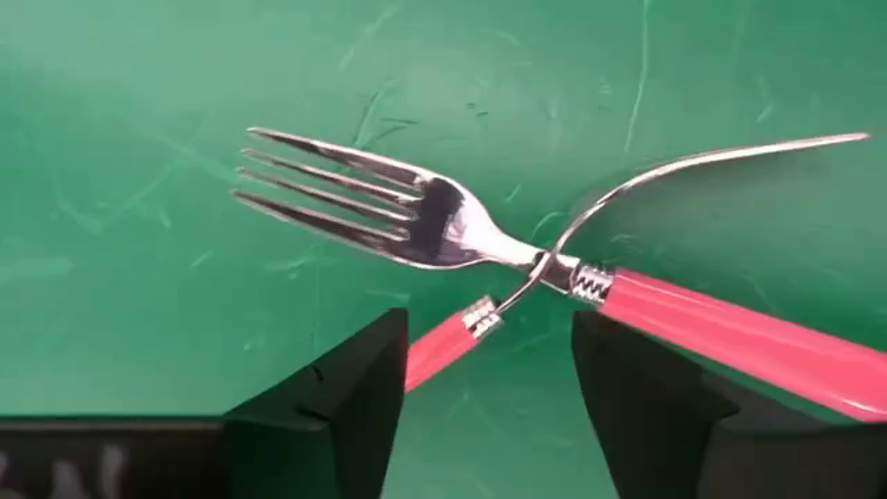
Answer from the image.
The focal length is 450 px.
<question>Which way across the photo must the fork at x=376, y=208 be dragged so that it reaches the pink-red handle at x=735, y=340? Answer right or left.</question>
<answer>right</answer>
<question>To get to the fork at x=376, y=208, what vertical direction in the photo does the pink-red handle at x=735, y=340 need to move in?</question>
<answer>up</answer>
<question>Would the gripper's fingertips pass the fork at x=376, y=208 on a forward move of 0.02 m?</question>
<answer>no</answer>
